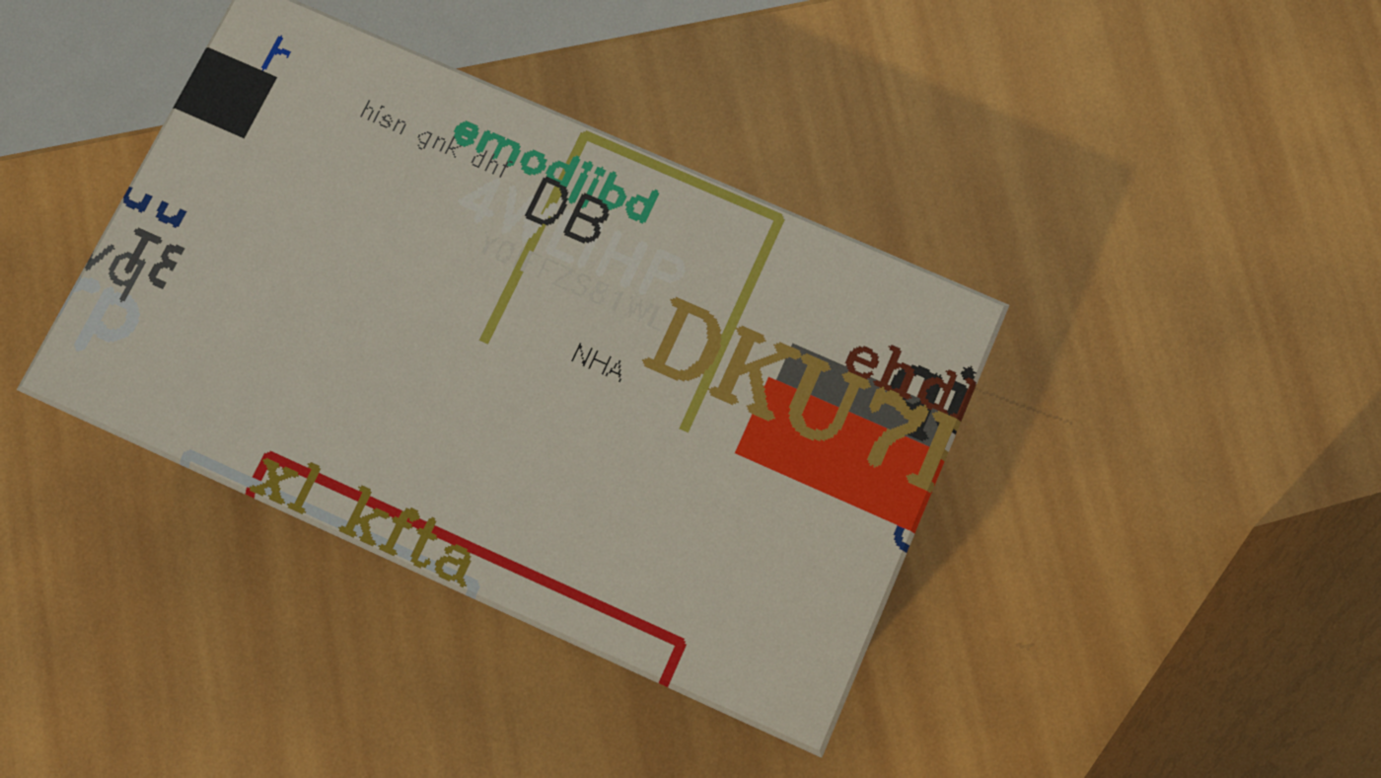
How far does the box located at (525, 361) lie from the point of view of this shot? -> 209 mm
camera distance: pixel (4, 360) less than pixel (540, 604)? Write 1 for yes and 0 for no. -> 0
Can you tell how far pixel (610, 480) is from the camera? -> 206 mm
